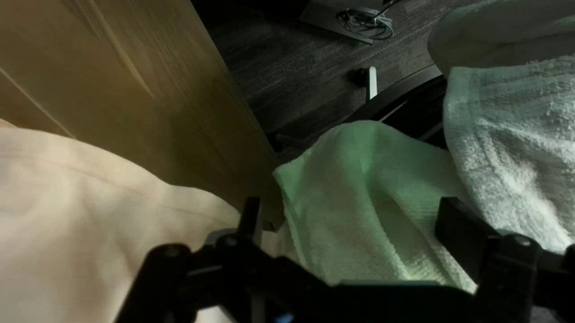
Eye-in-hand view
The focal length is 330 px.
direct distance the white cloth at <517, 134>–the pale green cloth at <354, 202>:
9.0 centimeters
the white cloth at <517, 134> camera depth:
16.6 centimeters
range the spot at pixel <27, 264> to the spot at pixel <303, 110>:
107.2 centimeters
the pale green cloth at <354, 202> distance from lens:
19.8 centimeters
